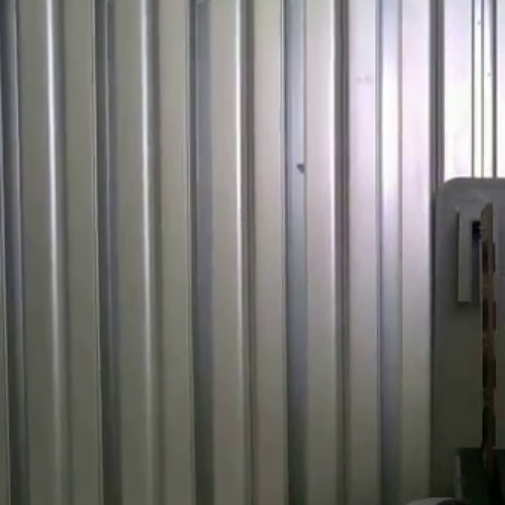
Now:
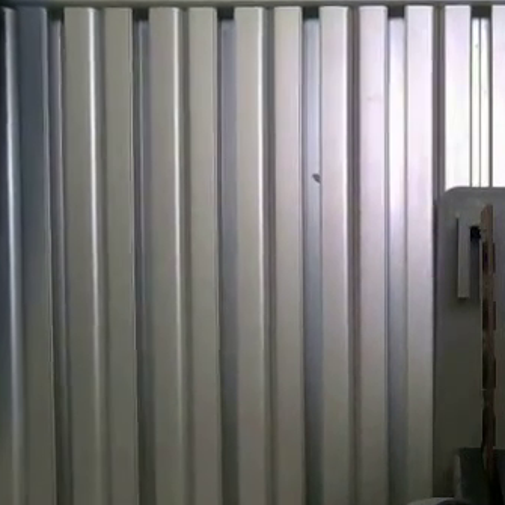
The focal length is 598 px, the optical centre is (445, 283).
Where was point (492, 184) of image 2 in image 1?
[496, 175]
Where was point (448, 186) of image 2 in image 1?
[447, 177]
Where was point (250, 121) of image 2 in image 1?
[227, 105]
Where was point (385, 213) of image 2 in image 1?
[377, 206]
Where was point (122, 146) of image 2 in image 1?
[84, 133]
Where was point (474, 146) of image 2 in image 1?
[476, 133]
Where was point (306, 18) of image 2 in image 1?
out of view
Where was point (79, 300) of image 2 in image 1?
[36, 305]
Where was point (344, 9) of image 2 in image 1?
out of view
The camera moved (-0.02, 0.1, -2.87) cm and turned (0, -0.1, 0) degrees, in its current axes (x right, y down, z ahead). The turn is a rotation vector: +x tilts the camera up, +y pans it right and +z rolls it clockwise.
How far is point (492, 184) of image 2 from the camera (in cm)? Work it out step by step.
Match in image 1: (496, 175)
Lens distortion: small
With the camera's turn undone = (496, 175) rotated by (0, 0.1, 0) degrees = (497, 175)
Disparity in y = 175 - 184 = -9 px, too small to triangulate
Depth: about 27.6 cm
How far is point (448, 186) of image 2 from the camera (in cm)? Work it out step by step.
Match in image 1: (447, 177)
Lens distortion: small
With the camera's turn undone = (447, 177) rotated by (0, 0.1, 0) degrees = (448, 177)
Disparity in y = 177 - 186 = -9 px, too small to triangulate
Depth: about 27.6 cm
